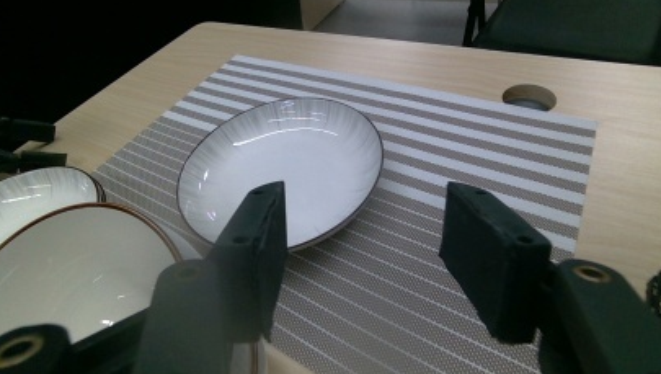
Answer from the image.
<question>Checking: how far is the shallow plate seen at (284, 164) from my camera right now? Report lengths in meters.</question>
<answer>0.341 m</answer>
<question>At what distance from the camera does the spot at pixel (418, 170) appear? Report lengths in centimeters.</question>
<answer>31.6 cm</answer>
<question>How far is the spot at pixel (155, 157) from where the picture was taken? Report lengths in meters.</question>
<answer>0.392 m</answer>
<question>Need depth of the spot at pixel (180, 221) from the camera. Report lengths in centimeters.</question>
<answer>32.4 cm</answer>
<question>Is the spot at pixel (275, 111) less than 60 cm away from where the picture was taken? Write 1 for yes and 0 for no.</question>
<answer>1</answer>
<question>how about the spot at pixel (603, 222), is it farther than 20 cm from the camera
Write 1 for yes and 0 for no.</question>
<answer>1</answer>
